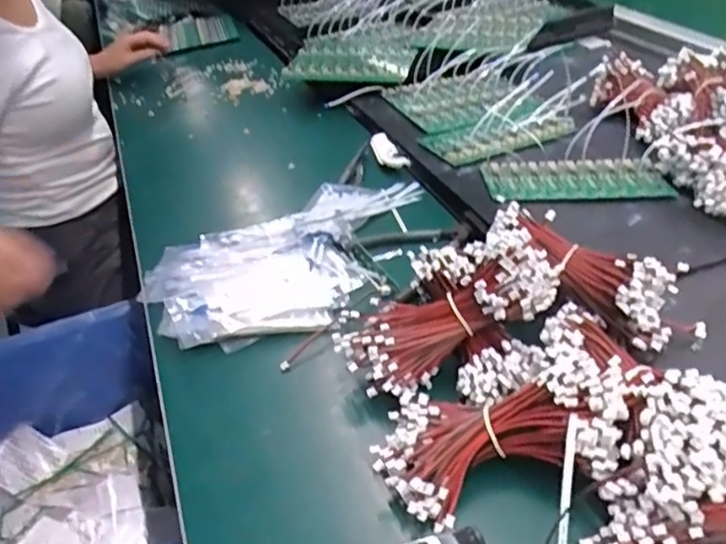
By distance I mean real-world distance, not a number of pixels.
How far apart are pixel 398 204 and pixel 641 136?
1.005 ft

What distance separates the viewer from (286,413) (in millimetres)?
508

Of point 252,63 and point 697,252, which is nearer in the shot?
point 697,252

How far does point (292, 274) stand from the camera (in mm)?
614

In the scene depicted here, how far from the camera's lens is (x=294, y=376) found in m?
0.535

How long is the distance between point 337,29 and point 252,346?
0.752 meters

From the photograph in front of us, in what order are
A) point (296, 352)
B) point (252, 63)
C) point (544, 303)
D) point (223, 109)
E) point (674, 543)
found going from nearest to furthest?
1. point (674, 543)
2. point (544, 303)
3. point (296, 352)
4. point (223, 109)
5. point (252, 63)

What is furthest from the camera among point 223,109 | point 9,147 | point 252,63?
point 252,63

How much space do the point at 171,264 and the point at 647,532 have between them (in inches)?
19.27

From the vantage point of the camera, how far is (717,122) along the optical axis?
0.680m

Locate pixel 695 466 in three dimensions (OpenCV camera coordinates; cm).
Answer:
(19.7, 11.5, 36.9)

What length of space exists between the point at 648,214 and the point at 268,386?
1.382ft

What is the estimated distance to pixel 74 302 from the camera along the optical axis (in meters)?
0.981

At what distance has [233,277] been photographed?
1.976 ft

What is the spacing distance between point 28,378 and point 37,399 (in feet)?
0.116

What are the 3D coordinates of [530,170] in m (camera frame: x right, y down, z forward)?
(0.188, -0.114, 0.697)

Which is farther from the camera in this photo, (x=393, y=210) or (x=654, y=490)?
(x=393, y=210)

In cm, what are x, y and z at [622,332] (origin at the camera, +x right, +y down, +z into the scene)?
(20.7, 4.8, 49.6)

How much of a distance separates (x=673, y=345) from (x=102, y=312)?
684 millimetres

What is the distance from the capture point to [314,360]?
1.824ft

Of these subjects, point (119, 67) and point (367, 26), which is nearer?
point (119, 67)

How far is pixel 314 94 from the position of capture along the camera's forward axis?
90.3 cm

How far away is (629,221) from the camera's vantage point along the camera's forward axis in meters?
0.626
